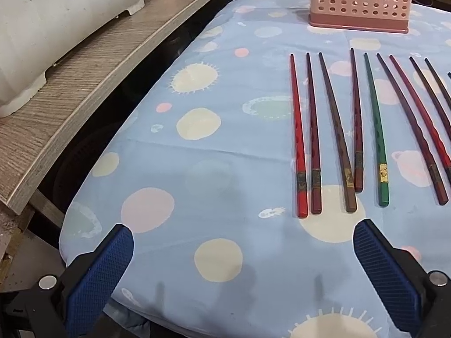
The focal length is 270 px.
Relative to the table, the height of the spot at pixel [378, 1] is 0.053 meters.
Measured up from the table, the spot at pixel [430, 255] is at 0.000 meters.
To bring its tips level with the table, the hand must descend 0.066 meters.
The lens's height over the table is 0.184 meters.
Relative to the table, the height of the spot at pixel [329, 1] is 0.046 meters.
